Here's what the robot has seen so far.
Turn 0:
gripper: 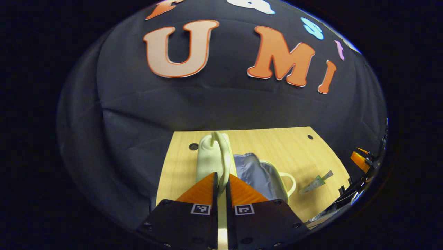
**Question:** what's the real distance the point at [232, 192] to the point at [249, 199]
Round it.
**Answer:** 0.02 m

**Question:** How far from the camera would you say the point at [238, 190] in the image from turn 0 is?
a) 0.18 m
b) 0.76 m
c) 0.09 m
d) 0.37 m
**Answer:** c

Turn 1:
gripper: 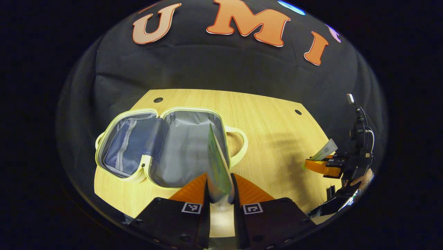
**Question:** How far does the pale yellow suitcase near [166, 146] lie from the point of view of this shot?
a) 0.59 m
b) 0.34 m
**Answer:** b

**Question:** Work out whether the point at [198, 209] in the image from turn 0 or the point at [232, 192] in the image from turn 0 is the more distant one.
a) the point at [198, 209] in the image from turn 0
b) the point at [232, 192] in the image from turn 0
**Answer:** b

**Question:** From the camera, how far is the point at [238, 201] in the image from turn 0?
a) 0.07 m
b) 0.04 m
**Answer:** a

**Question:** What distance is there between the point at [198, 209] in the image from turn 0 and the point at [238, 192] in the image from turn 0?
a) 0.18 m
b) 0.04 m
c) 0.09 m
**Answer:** b

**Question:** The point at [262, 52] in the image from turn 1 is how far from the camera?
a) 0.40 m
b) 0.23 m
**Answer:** a

